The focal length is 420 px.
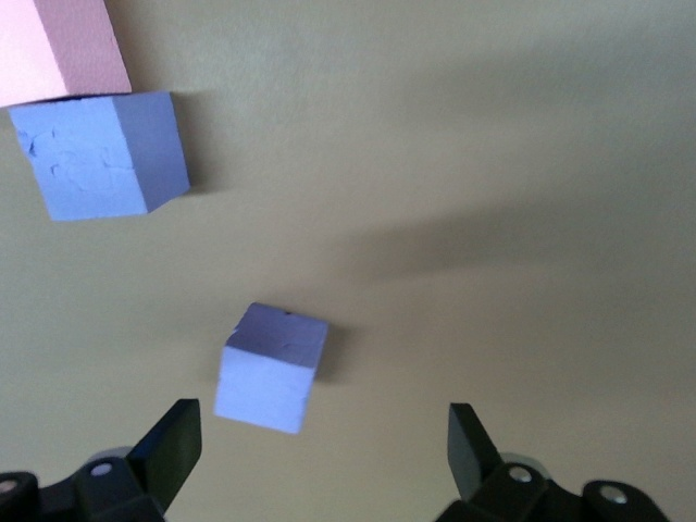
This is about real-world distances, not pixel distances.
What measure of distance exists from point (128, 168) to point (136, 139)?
0.016 m

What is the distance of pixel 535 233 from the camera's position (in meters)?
0.280

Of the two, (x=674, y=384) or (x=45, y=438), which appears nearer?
(x=674, y=384)

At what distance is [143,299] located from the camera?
32.4 cm

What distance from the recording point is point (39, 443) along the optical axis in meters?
0.396

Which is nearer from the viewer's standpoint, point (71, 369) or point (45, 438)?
point (71, 369)

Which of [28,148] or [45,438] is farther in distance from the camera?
[45,438]

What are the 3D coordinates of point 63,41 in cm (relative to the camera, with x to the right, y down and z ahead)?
(-14.5, -11.2, 21.0)

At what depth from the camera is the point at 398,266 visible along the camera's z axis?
0.297 m

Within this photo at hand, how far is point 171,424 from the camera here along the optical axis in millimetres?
129

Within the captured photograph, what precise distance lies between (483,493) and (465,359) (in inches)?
9.17

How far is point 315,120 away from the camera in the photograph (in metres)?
0.262

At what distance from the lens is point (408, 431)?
0.355 metres

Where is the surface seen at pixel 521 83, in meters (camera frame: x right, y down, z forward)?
(0.100, -0.107, 0.245)

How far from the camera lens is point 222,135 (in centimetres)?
27.0

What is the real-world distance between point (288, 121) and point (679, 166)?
0.797 ft

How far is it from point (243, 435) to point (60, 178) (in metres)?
0.254

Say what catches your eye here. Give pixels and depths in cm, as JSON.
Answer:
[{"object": "purple block", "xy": [273, 364], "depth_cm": 26.9}]
